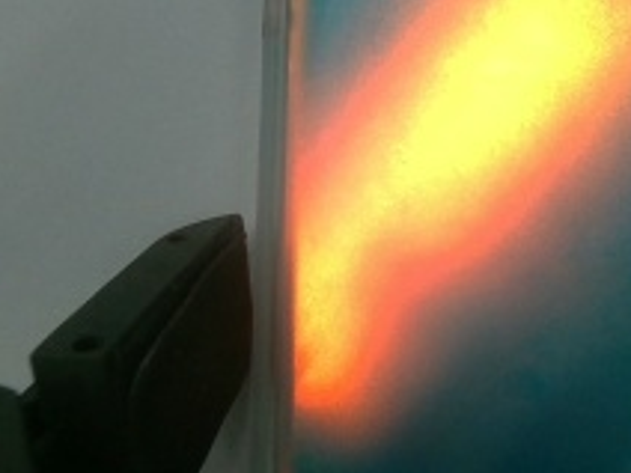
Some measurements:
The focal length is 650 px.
Is pixel column 117, row 325 less than 4 centimetres away from where the picture was taken? Format: JSON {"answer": false}
Of the two, pixel column 168, row 69 and pixel column 486, row 450, which one is farther back? Format: JSON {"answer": "pixel column 168, row 69"}
Now find how far pixel column 439, row 400 is from pixel column 587, row 75. Report lengths in cm. Format: JSON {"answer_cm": 4.8}
